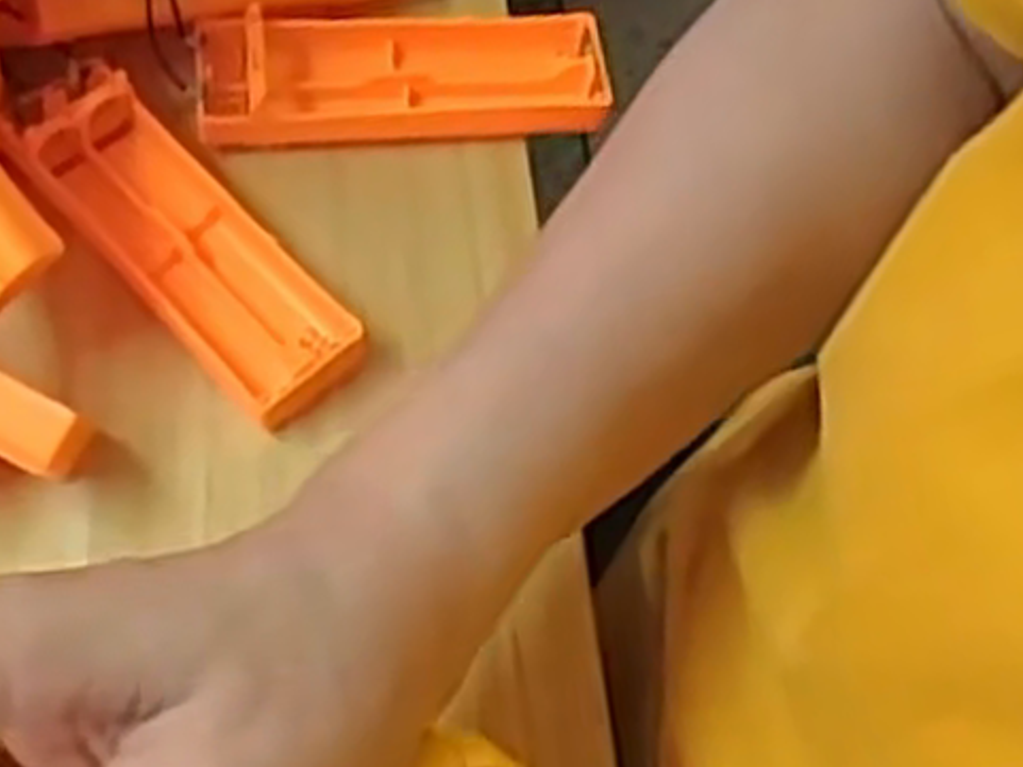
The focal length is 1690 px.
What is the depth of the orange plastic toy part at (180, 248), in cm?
41.7
